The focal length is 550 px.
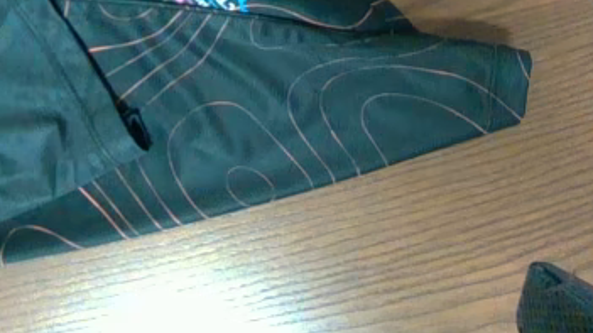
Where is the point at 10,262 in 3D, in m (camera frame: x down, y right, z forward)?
(0.054, -0.159, 0.297)

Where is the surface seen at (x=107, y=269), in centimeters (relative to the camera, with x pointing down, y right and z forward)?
(5.7, -10.5, 30.2)

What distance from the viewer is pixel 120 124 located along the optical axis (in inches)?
11.74

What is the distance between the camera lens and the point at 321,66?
305 millimetres

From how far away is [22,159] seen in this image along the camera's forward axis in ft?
0.973

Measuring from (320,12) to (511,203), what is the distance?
14.7 centimetres

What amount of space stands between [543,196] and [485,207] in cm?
3.2

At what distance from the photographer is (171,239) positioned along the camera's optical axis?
30.4cm

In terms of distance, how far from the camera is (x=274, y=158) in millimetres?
303

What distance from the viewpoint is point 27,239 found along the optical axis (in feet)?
0.975

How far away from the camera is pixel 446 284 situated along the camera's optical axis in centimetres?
31.1

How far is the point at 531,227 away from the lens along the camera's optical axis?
1.026 ft

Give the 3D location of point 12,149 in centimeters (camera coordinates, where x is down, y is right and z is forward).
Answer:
(-0.9, -16.0, 29.6)

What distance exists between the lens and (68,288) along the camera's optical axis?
0.301m

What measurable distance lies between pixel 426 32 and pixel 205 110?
13.1 cm

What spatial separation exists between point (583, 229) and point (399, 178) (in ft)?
0.333

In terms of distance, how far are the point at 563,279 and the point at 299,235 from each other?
220 millimetres

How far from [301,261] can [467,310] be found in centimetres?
9.2
